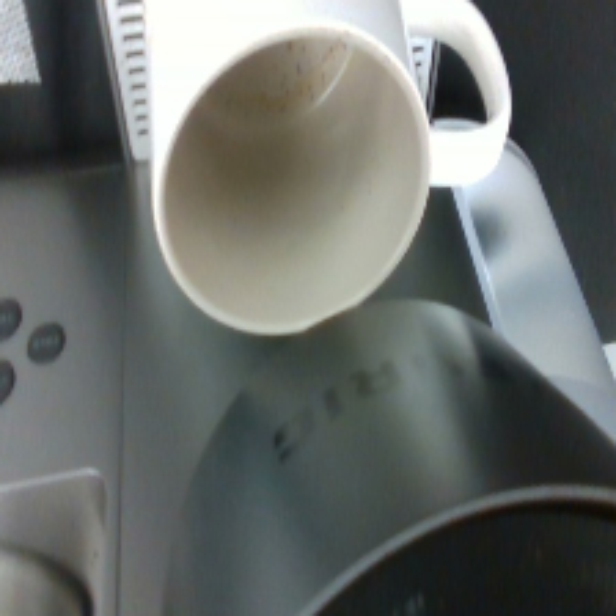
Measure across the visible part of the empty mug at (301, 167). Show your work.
True span ≈ 12.0 cm
Edges: (152, 167), (493, 167)
Span in the image = 493 - 152 = 341 px
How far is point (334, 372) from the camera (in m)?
0.127
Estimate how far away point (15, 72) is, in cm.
31.5
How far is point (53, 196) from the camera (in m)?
0.315
